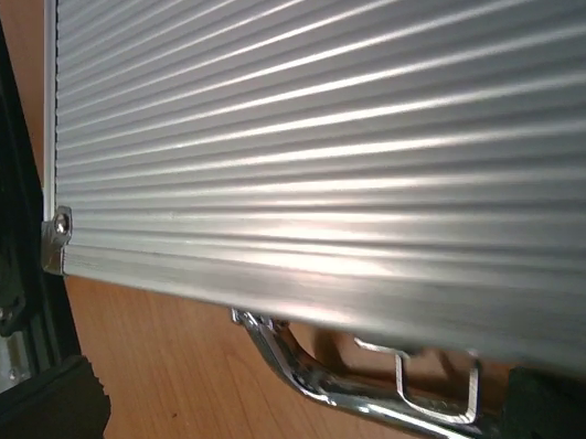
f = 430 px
the chrome latch @ (x=401, y=376) observed depth ... 0.120 meters
estimated 3D distance, the lid @ (x=330, y=128) to the spot at pixel (x=280, y=327) ... 0.084 meters
sensor-to-lid @ (x=330, y=128) distance ... 0.071 meters
the spot at pixel (x=159, y=312) distance from viewpoint ... 0.203 meters
the spot at pixel (x=323, y=365) to the chrome latch @ (x=401, y=376) dist ... 0.028 meters
the spot at pixel (x=161, y=113) depth (from camera) ... 0.097 meters
